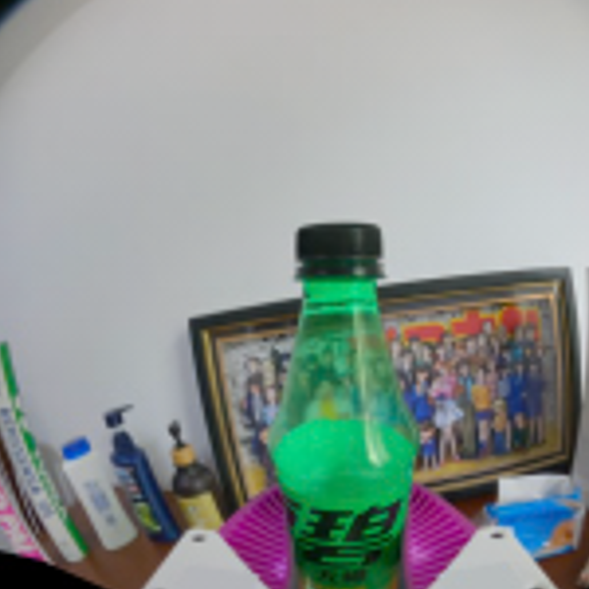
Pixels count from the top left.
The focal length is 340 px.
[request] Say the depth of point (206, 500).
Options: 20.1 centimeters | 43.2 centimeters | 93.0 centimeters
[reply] 43.2 centimeters
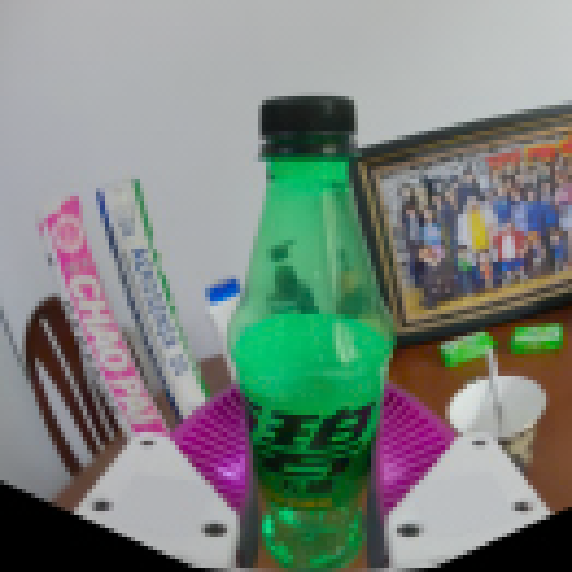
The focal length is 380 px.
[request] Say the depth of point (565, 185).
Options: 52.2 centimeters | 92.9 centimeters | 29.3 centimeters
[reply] 52.2 centimeters
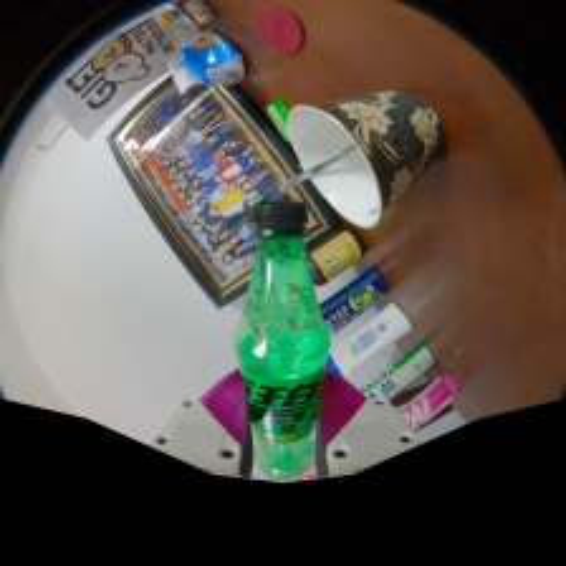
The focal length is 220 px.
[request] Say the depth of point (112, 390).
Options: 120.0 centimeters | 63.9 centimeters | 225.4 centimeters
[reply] 63.9 centimeters
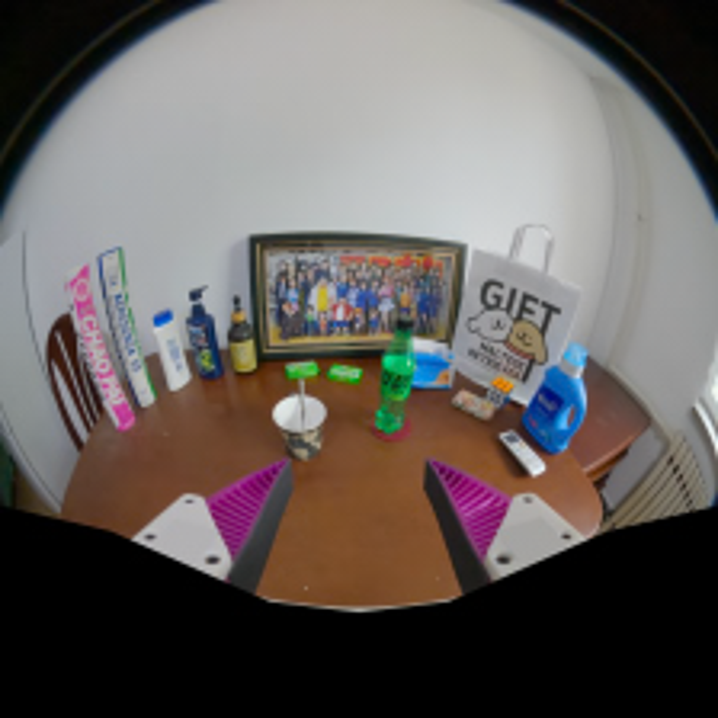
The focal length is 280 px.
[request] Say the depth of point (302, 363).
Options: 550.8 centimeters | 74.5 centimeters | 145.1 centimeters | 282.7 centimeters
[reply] 74.5 centimeters
